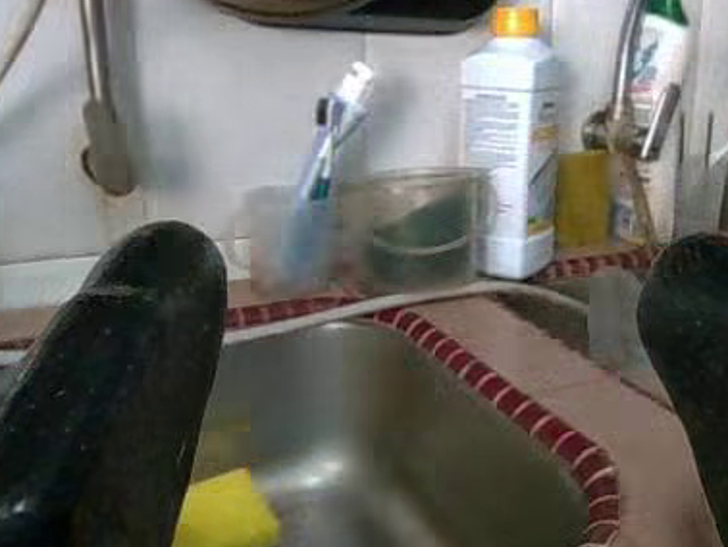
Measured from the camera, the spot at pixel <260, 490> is 59 cm away.
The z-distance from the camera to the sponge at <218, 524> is 54 cm.
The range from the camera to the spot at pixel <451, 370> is 50 cm.
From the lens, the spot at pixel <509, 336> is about 53 cm away.
